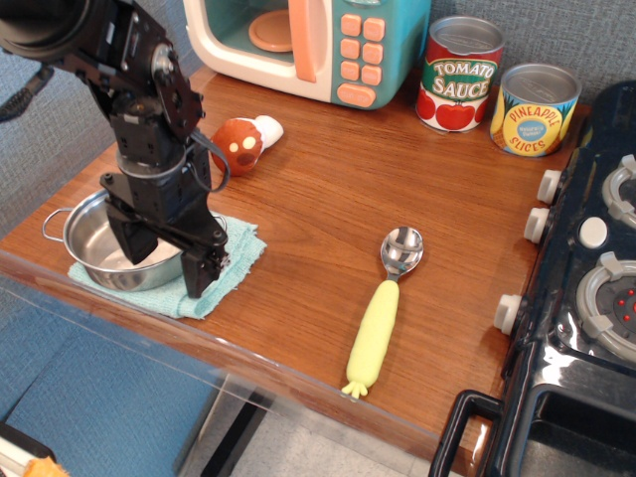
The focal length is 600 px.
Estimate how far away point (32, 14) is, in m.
0.21
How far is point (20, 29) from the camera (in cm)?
22.2
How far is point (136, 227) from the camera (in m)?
0.42
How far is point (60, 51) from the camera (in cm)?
22.8
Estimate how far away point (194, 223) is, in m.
0.38
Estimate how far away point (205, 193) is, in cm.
39.9
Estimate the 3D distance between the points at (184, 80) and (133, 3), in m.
0.06
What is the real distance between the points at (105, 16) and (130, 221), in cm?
17.9
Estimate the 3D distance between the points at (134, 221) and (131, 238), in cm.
1.6
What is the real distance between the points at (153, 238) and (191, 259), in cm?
7.7
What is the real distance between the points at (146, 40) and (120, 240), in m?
0.18
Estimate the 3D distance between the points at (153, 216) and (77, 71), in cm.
11.9
